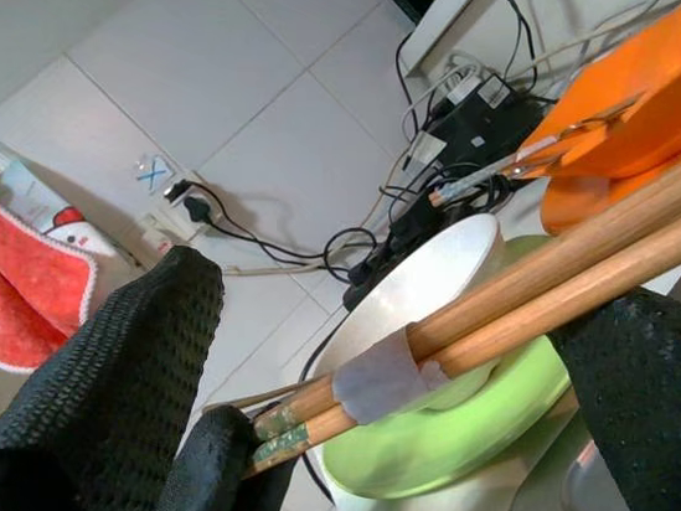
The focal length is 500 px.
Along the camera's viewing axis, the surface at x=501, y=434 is 23 centimeters out.
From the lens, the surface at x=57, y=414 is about 6 centimeters away.
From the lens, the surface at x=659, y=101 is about 26 centimeters away.
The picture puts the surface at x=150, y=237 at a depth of 78 centimeters.
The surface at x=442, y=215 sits 59 centimeters from the camera.
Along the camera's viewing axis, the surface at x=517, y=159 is 38 centimeters out.
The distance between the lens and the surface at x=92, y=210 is 77 centimeters.
